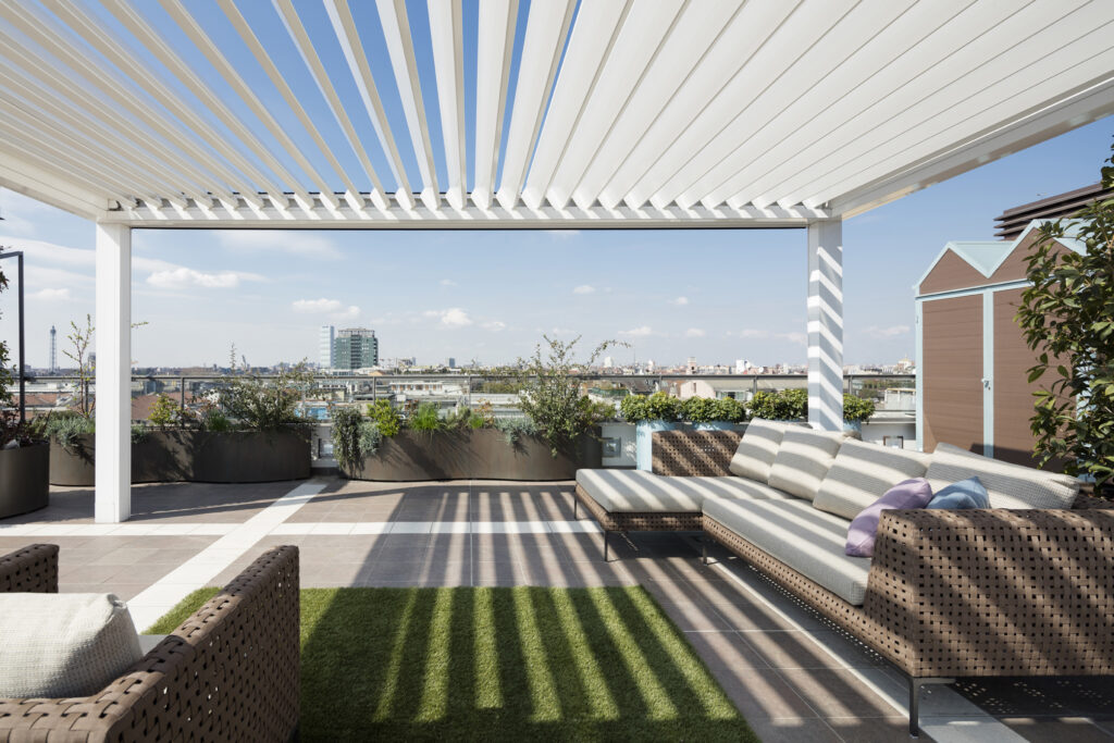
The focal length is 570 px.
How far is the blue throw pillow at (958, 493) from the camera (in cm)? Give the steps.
Edge pixels: (925, 506), (990, 504)
True span ≈ 25.8 cm
Span in the image = sqrt((990 - 925)^2 + (506 - 504)^2) = 65 px
Depth = focal length * true span / span in the image = 570 * 25.8 / 65 = 226.2 cm
